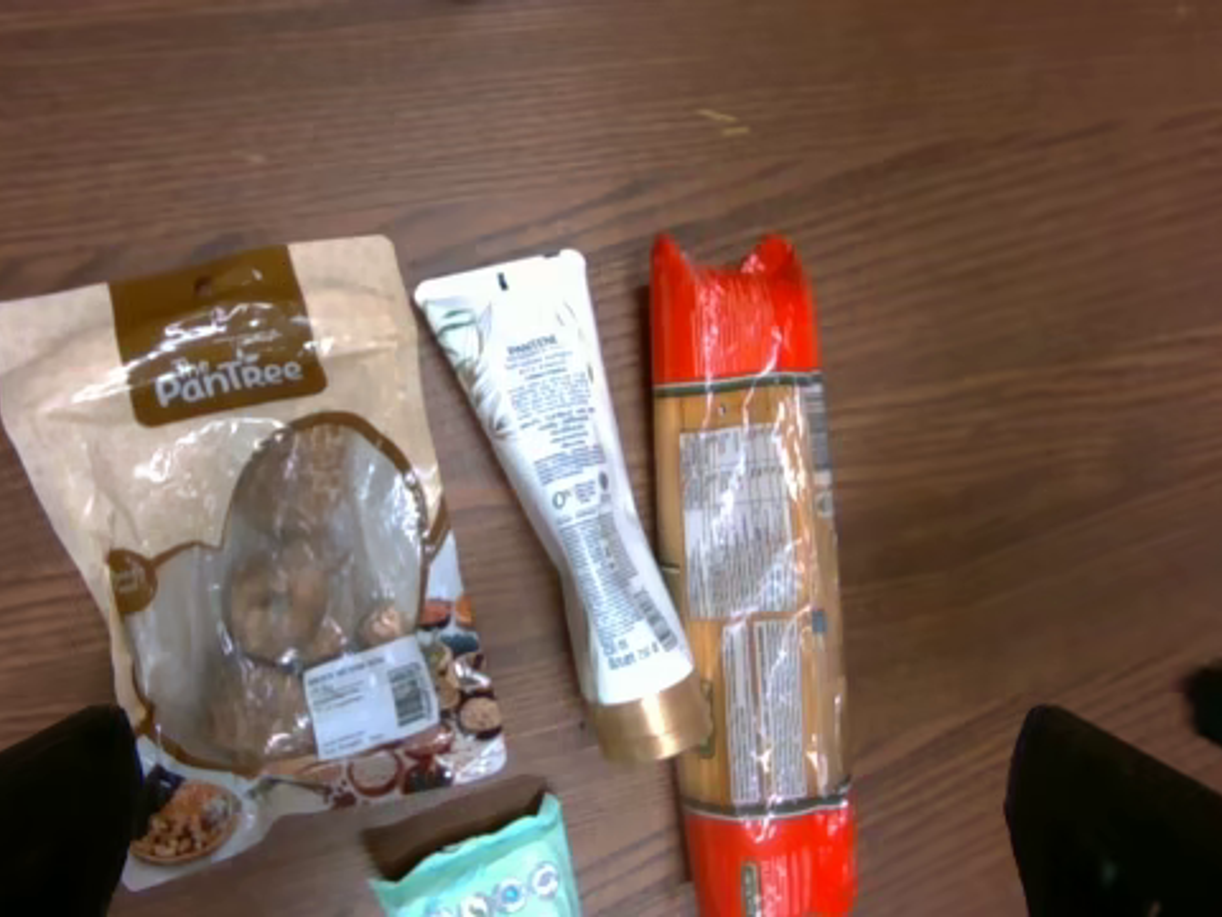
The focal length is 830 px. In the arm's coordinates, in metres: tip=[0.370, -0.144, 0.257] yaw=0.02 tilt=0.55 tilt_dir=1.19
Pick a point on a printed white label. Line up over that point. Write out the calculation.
Printed white label: at (372, 701)
Going straight down, the gripper lands at: (414, 572)
Gap right in the image ≈ -0.016 m
Gap up in the image ≈ -0.050 m
Image right, in the arm's axes = (cos(yaw), sin(yaw)) = (cos(0.02), sin(0.02)) = (1.000, 0.020)
Image up, in the arm's axes = (-sin(yaw), cos(yaw)) = (-0.020, 1.000)
Move = gap right × image right + gap up × image up = -0.016 × (1.000, 0.020) + (-0.050) × (-0.020, 1.000) = (-0.015, -0.050) m
Target = tip + move = (0.370, -0.144) + (-0.015, -0.050) = (0.355, -0.194) m
Distance to move = √((-0.015)² + (-0.050)²) = 0.052 m
Already lined up (within 0.02 m)? 0.052 ≥ 0.02, so no
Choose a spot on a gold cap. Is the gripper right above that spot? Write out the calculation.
Gold cap: at (650, 727)
Going straight down, the gripper lands at: (414, 572)
Gap right in the image ≈ 0.088 m
Gap up in the image ≈ -0.057 m
Image right, in the arm's axes = (cos(yaw), sin(yaw)) = (cos(0.02), sin(0.02)) = (1.000, 0.020)
Image up, in the arm's axes = (-sin(yaw), cos(yaw)) = (-0.020, 1.000)
Move = gap right × image right + gap up × image up = 0.088 × (1.000, 0.020) + (-0.057) × (-0.020, 1.000) = (0.089, -0.055) m
Target = tip + move = (0.370, -0.144) + (0.089, -0.055) = (0.459, -0.199) m
Distance to move = √(0.089² + (-0.055)²) = 0.105 m
Lined up (within 0.02 m)? 0.105 ≥ 0.02, so no
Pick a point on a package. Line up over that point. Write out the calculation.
Package: at (210, 385)
Going straight down, the gripper lands at: (414, 572)
Gap right in the image ≈ -0.079 m
Gap up in the image ≈ 0.072 m
Image right, in the arm's axes = (cos(yaw), sin(yaw)) = (cos(0.02), sin(0.02)) = (1.000, 0.020)
Image up, in the arm's axes = (-sin(yaw), cos(yaw)) = (-0.020, 1.000)
Move = gap right × image right + gap up × image up = -0.079 × (1.000, 0.020) + 0.072 × (-0.020, 1.000) = (-0.080, 0.070) m
Target = tip + move = (0.370, -0.144) + (-0.080, 0.070) = (0.290, -0.074) m
Distance to move = √((-0.080)² + 0.070²) = 0.106 m
Already lined up (within 0.02 m)? 0.106 ≥ 0.02, so no
